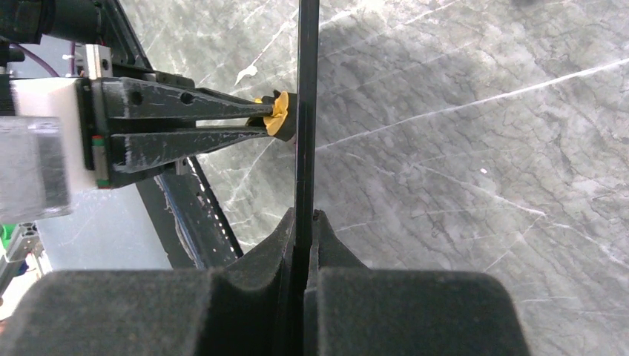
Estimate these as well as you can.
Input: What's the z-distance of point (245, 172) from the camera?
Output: It's 34.7 cm away.
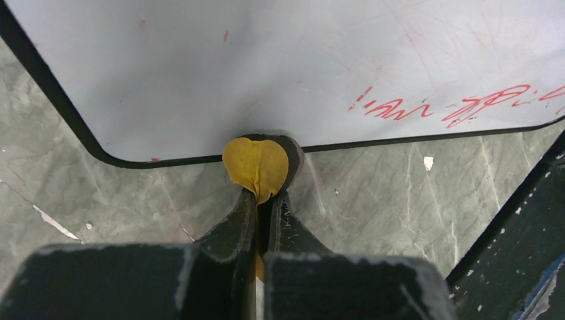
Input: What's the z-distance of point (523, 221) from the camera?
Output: It's 21.7 cm away.
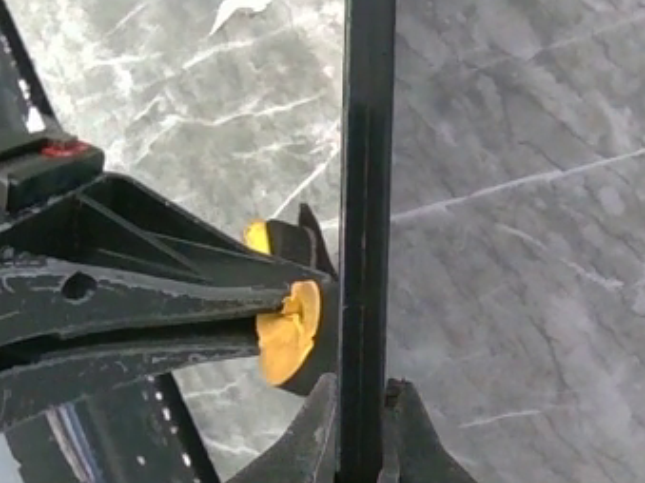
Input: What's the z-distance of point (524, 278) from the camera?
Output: It's 26.8 cm away.
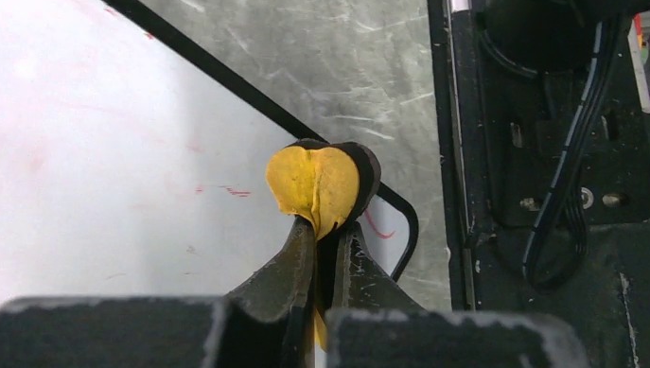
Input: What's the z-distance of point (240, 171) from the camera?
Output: It's 13.8 cm away.
